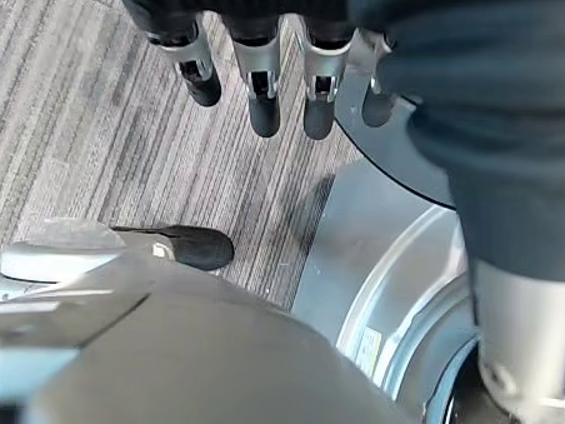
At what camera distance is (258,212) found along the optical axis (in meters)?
0.64

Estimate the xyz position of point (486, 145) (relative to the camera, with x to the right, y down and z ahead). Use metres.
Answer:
(0.032, -0.010, 0.059)

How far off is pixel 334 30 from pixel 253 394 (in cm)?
12.0

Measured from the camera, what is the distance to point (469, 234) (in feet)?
0.24

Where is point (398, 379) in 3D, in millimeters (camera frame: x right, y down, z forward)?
(120, 175, 402)

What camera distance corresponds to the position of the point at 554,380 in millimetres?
75

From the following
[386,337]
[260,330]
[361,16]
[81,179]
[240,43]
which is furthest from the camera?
[81,179]

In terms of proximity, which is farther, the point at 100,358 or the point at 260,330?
the point at 260,330

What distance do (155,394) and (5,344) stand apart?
6.0cm

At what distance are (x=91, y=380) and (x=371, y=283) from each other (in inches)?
14.68

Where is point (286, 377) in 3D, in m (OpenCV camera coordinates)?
(0.002, 0.064, 0.152)

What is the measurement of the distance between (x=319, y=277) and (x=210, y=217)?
194 millimetres

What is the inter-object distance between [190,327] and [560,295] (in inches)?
5.08

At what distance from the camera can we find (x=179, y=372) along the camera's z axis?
13.9cm

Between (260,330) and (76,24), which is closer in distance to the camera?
(260,330)

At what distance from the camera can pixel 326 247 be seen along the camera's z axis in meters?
0.62

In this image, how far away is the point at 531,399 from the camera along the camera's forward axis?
79 mm

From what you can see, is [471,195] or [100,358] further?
[100,358]

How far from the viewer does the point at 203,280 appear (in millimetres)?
193

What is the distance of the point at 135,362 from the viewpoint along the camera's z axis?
0.14 m

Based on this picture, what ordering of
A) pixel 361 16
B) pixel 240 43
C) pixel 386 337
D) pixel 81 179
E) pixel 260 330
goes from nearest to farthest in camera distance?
pixel 361 16 < pixel 240 43 < pixel 260 330 < pixel 386 337 < pixel 81 179

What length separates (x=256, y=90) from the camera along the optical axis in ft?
0.54

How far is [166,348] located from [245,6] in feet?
0.39
